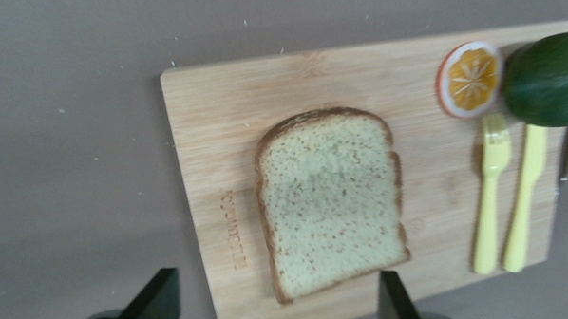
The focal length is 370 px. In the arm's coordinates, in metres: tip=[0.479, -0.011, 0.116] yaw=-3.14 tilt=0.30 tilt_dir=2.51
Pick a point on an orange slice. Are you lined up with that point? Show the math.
Orange slice: at (470, 78)
Spot straight below the gripper: (253, 192)
Gap right in the picture ≈ 0.170 m
Gap up in the picture ≈ 0.074 m
Picture right, in the arm's axes = (cos(yaw), sin(yaw)) = (cos(-3.14), sin(-3.14)) = (-1.000, -0.002)
Picture up, in the arm's axes = (-sin(yaw), cos(yaw)) = (0.002, -1.000)
Move = gap right × picture right + gap up × picture up = 0.170 × (-1.000, -0.002) + 0.074 × (0.002, -1.000) = (-0.170, -0.074) m
Target = tip + move = (0.479, -0.011) + (-0.170, -0.074) = (0.309, -0.085) m
Length of the move = √((-0.170)² + (-0.074)²) = 0.185 m
Lined up (within 0.02 m)? 0.185 ≥ 0.02, so no
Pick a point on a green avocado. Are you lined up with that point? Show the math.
Green avocado: at (559, 78)
Spot straight below the gripper: (253, 192)
Gap right in the picture ≈ 0.202 m
Gap up in the picture ≈ 0.077 m
Picture right, in the arm's axes = (cos(yaw), sin(yaw)) = (cos(-3.14), sin(-3.14)) = (-1.000, -0.002)
Picture up, in the arm's axes = (-sin(yaw), cos(yaw)) = (0.002, -1.000)
Move = gap right × picture right + gap up × picture up = 0.202 × (-1.000, -0.002) + 0.077 × (0.002, -1.000) = (-0.202, -0.077) m
Target = tip + move = (0.479, -0.011) + (-0.202, -0.077) = (0.277, -0.088) m
Length of the move = √((-0.202)² + (-0.077)²) = 0.216 m
Lined up (within 0.02 m)? 0.216 ≥ 0.02, so no
